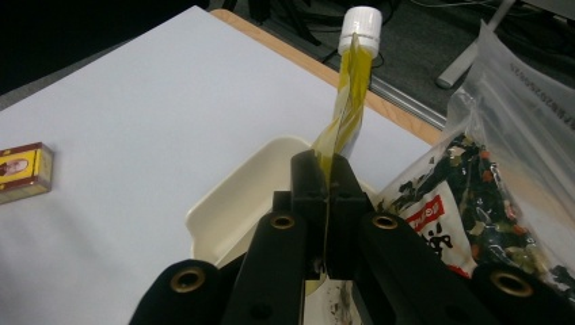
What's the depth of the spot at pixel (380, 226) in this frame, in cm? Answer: 7.1 cm
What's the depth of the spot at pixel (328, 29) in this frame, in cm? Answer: 151.6 cm
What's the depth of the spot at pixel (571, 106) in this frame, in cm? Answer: 11.2 cm
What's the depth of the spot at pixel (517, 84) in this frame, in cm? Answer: 13.6 cm
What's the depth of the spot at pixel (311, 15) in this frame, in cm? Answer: 151.1 cm
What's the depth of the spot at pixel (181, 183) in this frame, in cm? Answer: 34.9 cm
